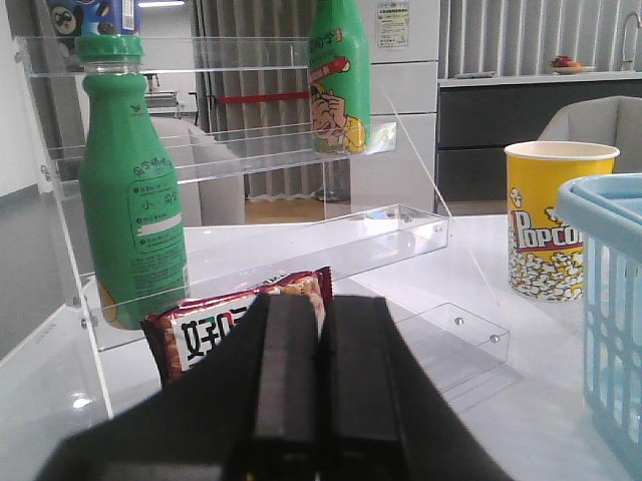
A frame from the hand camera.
Prompt: Give me the range from the camera to the spot at [254, 388]. No need to be exact.
Response: 3 inches

Prompt: Tell me the distance between the camera and the spot at [33, 452]. No need to be exact.
Response: 15 inches

Prompt: The spot at [144, 113] is how far from the camera? No need to be exact.
Response: 13 inches

